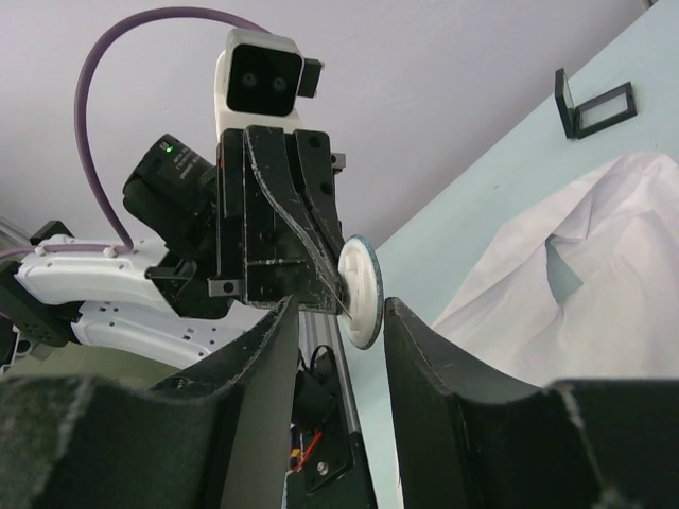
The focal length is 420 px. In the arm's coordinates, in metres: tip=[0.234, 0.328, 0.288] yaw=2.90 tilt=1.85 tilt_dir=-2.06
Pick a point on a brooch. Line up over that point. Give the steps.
Brooch: pixel (360, 290)
Spot straight below the gripper: (353, 316)
Gap right in the picture ~ 0.007 m
Gap up in the picture ~ 0.006 m
Picture right, in the arm's axes = (cos(yaw), sin(yaw)) = (cos(2.90), sin(2.90)) = (-0.971, 0.239)
Picture up, in the arm's axes = (-sin(yaw), cos(yaw)) = (-0.239, -0.971)
Move = gap right * picture right + gap up * picture up = 0.007 * (-0.971, 0.239) + 0.006 * (-0.239, -0.971) = (-0.008, -0.004) m
Goal = tip + move = (0.234, 0.328) + (-0.008, -0.004) = (0.226, 0.324) m
Distance to move = sqrt((-0.008)**2 + (-0.004)**2) = 0.009 m
Lined up already (within 0.02 m)? 0.009 < 0.02, so yes
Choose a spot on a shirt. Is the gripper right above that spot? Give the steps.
Shirt: pixel (594, 276)
Spot straight below the gripper: (353, 316)
Gap right in the picture ~ 0.098 m
Gap up in the picture ~ 0.197 m
Picture right, in the arm's axes = (cos(yaw), sin(yaw)) = (cos(2.90), sin(2.90)) = (-0.971, 0.239)
Picture up, in the arm's axes = (-sin(yaw), cos(yaw)) = (-0.239, -0.971)
Move = gap right * picture right + gap up * picture up = 0.098 * (-0.971, 0.239) + 0.197 * (-0.239, -0.971) = (-0.142, -0.168) m
Goal = tip + move = (0.234, 0.328) + (-0.142, -0.168) = (0.092, 0.160) m
Distance to move = sqrt((-0.142)**2 + (-0.168)**2) = 0.220 m
Lined up (within 0.02 m)? 0.220 >= 0.02, so no
